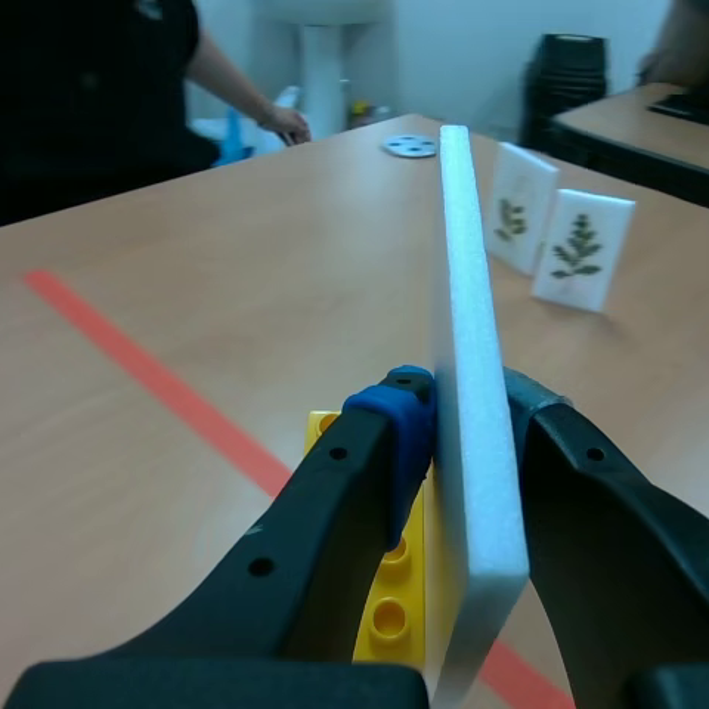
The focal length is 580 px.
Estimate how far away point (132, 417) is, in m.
0.349
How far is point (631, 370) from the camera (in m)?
0.416
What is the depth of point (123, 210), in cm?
54.9
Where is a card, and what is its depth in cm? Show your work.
Position in the image: (591, 222)
Opposite edges: (547, 238), (618, 259)
Size in pixels = sqrt((618 - 547)**2 + (259 - 238)**2) = 74 px
Physical size ~ 5.6 cm
Distance = focal length * physical size / size in pixels = 580 * 5.6 / 74 = 43.9 cm
